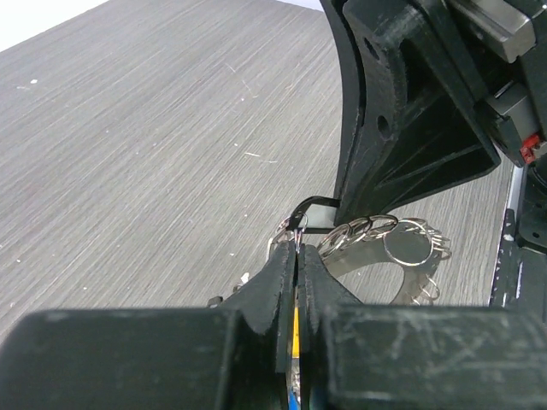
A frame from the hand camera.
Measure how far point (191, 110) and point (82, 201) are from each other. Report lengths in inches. Roughly 6.7 inches
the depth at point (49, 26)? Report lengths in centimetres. Roughly 61.7 centimetres
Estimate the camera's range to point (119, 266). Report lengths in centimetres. Roughly 32.5 centimetres
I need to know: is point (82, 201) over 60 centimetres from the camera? Nope
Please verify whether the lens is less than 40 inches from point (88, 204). Yep
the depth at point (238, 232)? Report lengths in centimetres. Roughly 34.4 centimetres
